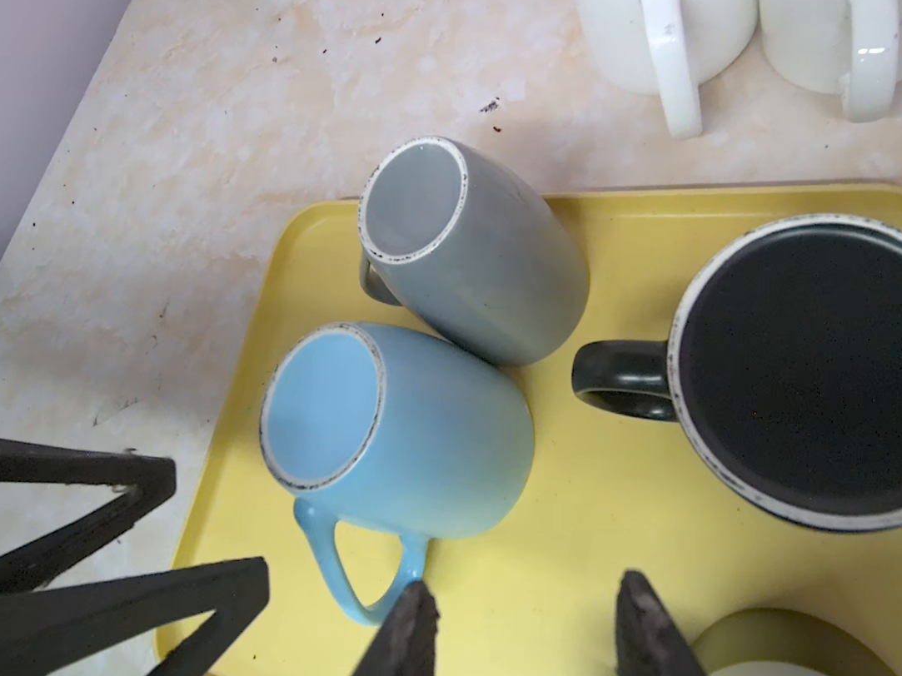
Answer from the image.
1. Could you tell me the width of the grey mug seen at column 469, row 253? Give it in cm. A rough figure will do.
7 cm
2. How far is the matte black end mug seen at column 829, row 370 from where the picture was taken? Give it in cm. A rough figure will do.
15 cm
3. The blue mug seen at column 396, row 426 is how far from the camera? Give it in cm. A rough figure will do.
20 cm
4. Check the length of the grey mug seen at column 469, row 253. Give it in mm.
116 mm
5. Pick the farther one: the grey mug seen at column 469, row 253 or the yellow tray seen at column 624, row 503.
The yellow tray
